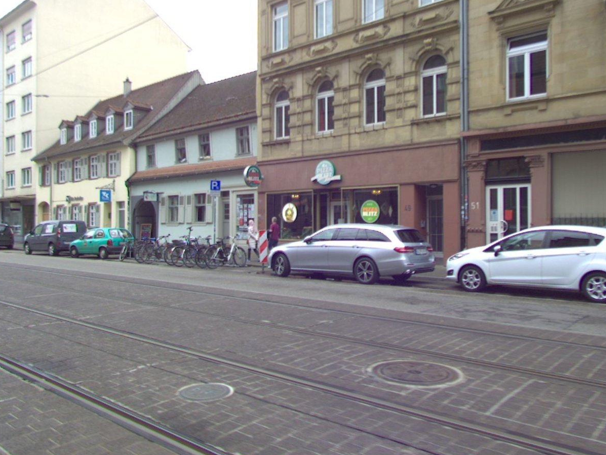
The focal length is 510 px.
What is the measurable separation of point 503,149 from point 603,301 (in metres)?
6.77

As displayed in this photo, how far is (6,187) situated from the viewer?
4237 centimetres

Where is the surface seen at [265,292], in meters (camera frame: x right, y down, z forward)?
(-0.84, 1.38, 11.26)

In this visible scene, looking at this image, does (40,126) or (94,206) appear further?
(40,126)

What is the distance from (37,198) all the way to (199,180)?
19470mm

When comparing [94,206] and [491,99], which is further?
[94,206]

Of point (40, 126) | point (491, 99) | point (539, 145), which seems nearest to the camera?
point (539, 145)

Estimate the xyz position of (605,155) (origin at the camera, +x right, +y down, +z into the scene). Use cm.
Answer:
(819, -188, 1403)

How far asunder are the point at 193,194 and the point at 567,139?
17178 millimetres

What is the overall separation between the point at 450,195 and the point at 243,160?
34.7ft

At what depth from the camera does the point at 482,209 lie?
52.6ft

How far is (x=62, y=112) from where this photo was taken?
1564 inches

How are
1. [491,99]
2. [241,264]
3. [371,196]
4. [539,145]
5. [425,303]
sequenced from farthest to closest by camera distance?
[371,196] > [241,264] > [491,99] > [539,145] > [425,303]

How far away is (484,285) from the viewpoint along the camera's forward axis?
37.1ft

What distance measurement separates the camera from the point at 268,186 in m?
21.8

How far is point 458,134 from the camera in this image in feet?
54.3

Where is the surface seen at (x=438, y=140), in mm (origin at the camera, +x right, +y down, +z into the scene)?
(4459, -2792, 16906)

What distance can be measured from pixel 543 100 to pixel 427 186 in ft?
14.9

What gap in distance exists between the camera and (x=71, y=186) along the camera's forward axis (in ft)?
113

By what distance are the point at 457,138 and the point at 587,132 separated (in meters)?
3.60

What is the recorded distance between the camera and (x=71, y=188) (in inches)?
1358

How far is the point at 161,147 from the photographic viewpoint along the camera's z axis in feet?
92.4

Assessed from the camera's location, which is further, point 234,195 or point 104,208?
point 104,208
